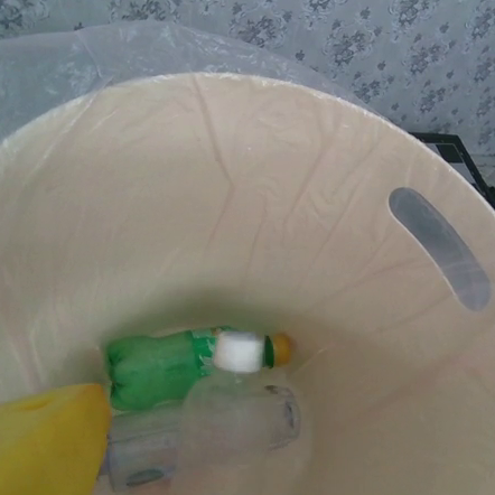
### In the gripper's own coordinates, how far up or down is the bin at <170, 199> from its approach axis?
down 2.4 cm

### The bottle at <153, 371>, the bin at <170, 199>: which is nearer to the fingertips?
bin

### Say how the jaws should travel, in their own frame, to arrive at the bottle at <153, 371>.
left 13.7 cm, down 18.2 cm, forward 21.2 cm

